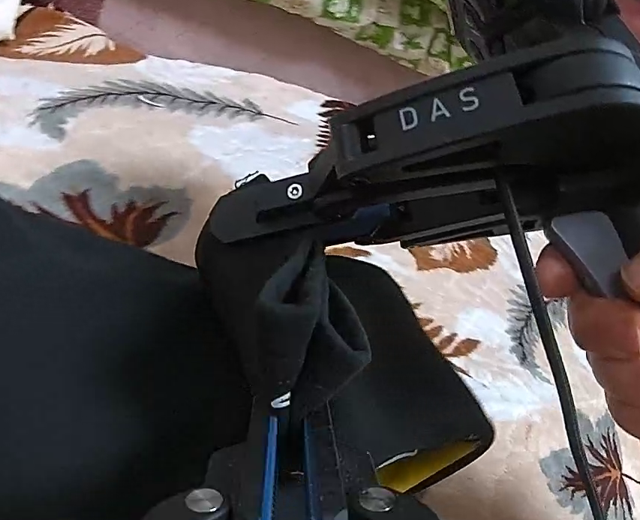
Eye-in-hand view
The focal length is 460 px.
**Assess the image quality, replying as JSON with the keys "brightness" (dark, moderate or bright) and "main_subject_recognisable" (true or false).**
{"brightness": "moderate", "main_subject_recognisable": true}

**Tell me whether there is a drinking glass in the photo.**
No, there is no drinking glass in view.

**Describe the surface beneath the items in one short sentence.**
The surface is a cream and beige fabric printed with brown and grey leaves.

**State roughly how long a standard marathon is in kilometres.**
A standard marathon is about 42.2 kilometres long.

**Straight-line distance, the leaf-patterned blanket near 160,127 to point 300,98?**
226 mm

**What's the distance to the leaf-patterned blanket near 160,127 from the camera position?**
309 mm

**When you look at this picture and think about how far things are from the camera, which would you say is nearer, point 350,466 or point 497,328?**
point 350,466

**What distance is point 300,98 from the camera at?**
497 mm

